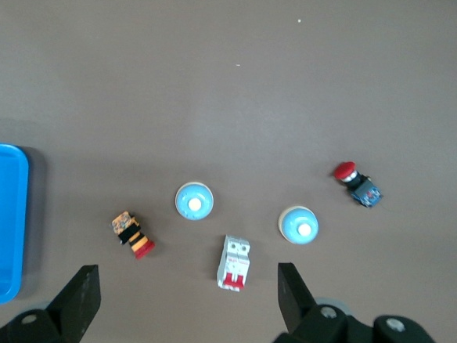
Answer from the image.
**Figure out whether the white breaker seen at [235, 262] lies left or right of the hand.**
Measured against the claw, the white breaker seen at [235, 262] lies right.

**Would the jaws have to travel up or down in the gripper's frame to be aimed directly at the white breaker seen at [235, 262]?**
In the gripper frame, pointing straight at the white breaker seen at [235, 262] requires the gripper to move down.

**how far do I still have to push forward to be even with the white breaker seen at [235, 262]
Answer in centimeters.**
Counting only the direction the gripper points, the white breaker seen at [235, 262] is ahead of the jaw tips by 28.5 centimeters.

